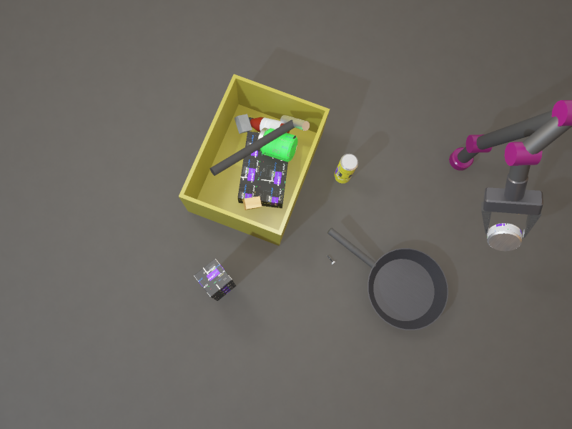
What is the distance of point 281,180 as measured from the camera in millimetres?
1444

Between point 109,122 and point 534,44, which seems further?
point 534,44

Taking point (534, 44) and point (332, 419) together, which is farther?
point (534, 44)

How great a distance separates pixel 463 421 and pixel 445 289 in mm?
375

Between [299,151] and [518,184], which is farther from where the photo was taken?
[299,151]

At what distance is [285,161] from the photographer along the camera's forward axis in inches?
55.62

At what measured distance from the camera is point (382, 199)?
1509 millimetres

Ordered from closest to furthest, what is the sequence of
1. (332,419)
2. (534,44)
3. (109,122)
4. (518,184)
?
(518,184)
(332,419)
(109,122)
(534,44)

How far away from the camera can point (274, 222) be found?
1.473m

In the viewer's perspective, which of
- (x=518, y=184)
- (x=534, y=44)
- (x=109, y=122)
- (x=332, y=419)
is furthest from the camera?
(x=534, y=44)

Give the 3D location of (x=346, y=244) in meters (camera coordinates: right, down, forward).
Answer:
(0.178, 0.089, 1.406)

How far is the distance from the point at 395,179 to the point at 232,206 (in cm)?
52.7

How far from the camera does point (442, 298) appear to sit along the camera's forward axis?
1413 millimetres

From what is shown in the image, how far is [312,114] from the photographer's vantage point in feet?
4.714

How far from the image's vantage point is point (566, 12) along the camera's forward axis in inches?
66.95

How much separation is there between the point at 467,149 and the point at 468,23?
54.3cm

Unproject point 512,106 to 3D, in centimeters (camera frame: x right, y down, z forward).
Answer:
(76.0, -36.1, 160.4)

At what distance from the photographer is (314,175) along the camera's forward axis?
151.7 centimetres

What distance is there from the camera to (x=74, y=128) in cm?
151.9

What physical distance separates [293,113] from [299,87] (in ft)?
0.515

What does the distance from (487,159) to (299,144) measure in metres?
0.615

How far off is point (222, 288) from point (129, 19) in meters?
0.998

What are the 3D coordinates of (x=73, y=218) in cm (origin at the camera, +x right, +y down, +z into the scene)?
(-64.6, 1.2, 145.2)
